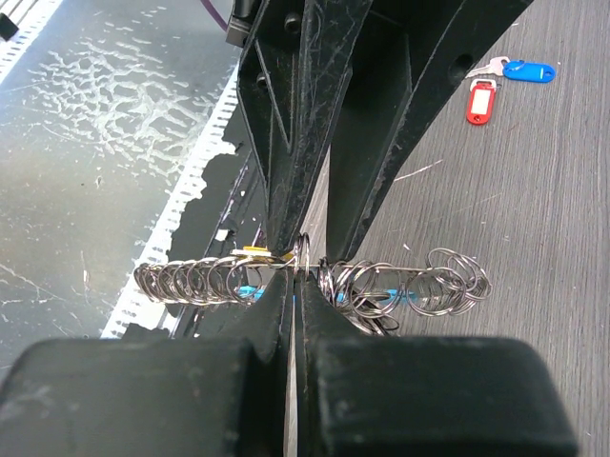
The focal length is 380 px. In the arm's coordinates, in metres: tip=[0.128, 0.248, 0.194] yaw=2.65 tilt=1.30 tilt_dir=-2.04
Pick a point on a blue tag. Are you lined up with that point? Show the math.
Blue tag: at (519, 70)
Spot straight below the gripper: (322, 343)
Offset right in the picture: about 0.214 m
Offset up in the picture: about 0.267 m
Picture right, in the arm's axes = (cos(yaw), sin(yaw)) = (cos(2.65), sin(2.65)) = (-0.882, 0.472)
Picture up, in the arm's axes = (-sin(yaw), cos(yaw)) = (-0.472, -0.882)
Move = offset right * picture right + offset up * picture up = 0.214 * (-0.882, 0.472) + 0.267 * (-0.472, -0.882) = (-0.315, -0.134) m
New position = tip + move = (0.128, 0.248) + (-0.315, -0.134) = (-0.187, 0.114) m
Length of the move = sqrt((-0.315)^2 + (-0.134)^2) = 0.342 m
Lined up (within 0.02 m)? 0.342 >= 0.02, so no
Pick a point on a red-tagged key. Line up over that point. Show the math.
Red-tagged key: at (483, 89)
Spot straight below the gripper: (322, 343)
Offset right in the picture: about 0.174 m
Offset up in the picture: about 0.245 m
Picture right, in the arm's axes = (cos(yaw), sin(yaw)) = (cos(2.65), sin(2.65)) = (-0.882, 0.472)
Picture up, in the arm's axes = (-sin(yaw), cos(yaw)) = (-0.472, -0.882)
Move = offset right * picture right + offset up * picture up = 0.174 * (-0.882, 0.472) + 0.245 * (-0.472, -0.882) = (-0.269, -0.134) m
New position = tip + move = (0.128, 0.248) + (-0.269, -0.134) = (-0.141, 0.114) m
Length of the move = sqrt((-0.269)^2 + (-0.134)^2) = 0.301 m
Lined up already (within 0.02 m)? 0.301 >= 0.02, so no
